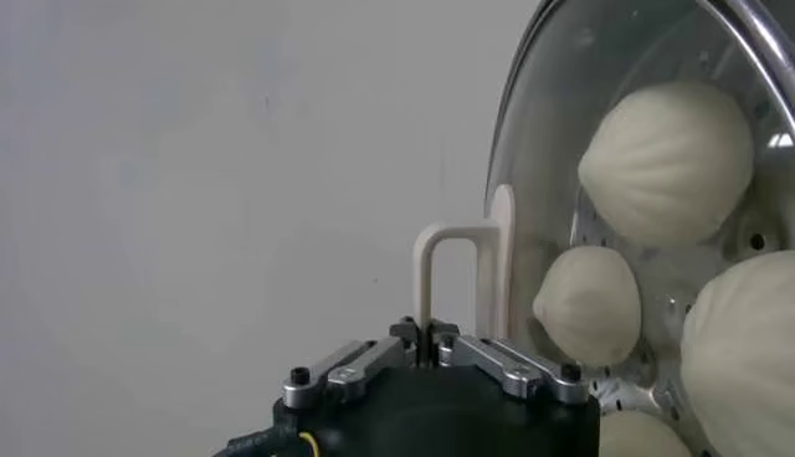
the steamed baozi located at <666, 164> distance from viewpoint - 16.9 cm
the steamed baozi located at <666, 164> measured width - 6.5 cm
